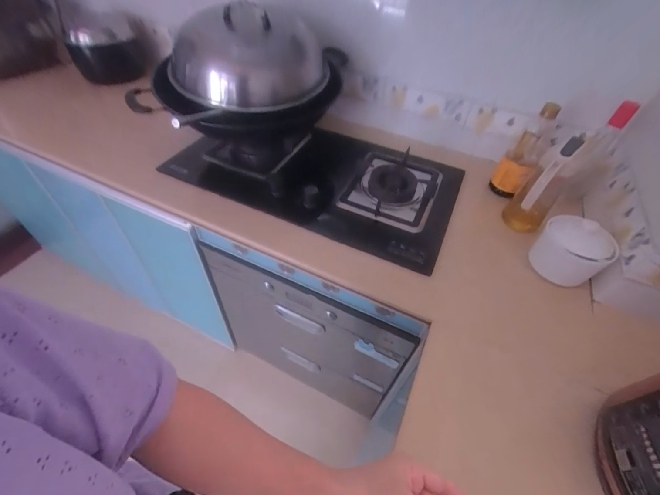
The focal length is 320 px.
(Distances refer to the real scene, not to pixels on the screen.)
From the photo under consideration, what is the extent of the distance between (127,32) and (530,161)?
4.708 ft

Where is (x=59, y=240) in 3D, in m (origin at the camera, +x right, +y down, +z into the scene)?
(-1.014, -0.025, 1.184)

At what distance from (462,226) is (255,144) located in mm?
522

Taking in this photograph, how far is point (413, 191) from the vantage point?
751 mm

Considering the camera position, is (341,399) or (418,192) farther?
(341,399)

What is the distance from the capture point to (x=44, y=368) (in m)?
0.197

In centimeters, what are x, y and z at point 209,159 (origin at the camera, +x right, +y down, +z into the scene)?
(-31.7, -23.2, 83.4)

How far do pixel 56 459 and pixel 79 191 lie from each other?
120.2 centimetres

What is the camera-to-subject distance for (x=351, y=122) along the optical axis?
95.8 cm

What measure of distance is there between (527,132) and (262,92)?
0.608 metres

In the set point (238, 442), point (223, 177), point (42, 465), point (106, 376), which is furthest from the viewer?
point (223, 177)

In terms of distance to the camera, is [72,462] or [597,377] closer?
[72,462]

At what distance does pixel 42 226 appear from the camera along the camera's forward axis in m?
1.151

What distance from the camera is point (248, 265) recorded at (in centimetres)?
78.7

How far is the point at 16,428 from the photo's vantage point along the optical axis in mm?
171

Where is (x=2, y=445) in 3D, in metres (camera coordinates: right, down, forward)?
(-0.170, 0.103, 0.164)

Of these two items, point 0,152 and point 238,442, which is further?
point 0,152

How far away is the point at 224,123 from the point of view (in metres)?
0.663

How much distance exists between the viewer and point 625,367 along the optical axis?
1.893 feet

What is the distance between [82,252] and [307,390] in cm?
102.5

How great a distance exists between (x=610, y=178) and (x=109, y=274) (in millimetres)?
1624

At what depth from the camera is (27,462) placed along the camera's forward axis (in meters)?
0.172

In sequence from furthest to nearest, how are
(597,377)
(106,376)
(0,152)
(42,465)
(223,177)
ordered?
(0,152) > (223,177) > (597,377) > (106,376) > (42,465)
